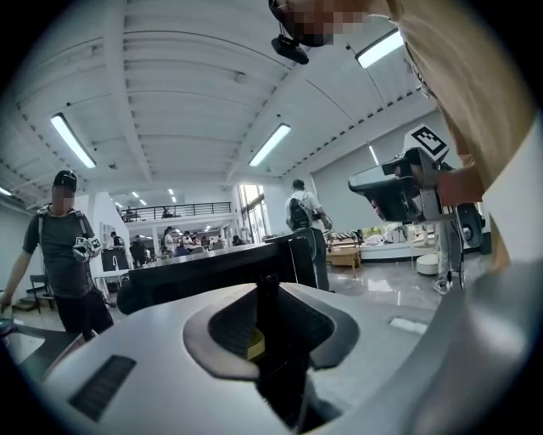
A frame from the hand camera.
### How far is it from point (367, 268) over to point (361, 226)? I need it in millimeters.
Estimated: 1084 mm.

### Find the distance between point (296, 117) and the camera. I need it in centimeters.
That's 187 cm.

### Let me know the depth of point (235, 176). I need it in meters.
The camera is 3.42 m from point (235, 176).

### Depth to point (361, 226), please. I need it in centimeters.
About 283 cm.

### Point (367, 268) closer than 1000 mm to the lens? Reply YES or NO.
NO

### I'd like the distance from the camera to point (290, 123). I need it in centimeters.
It's roughly 200 cm from the lens.

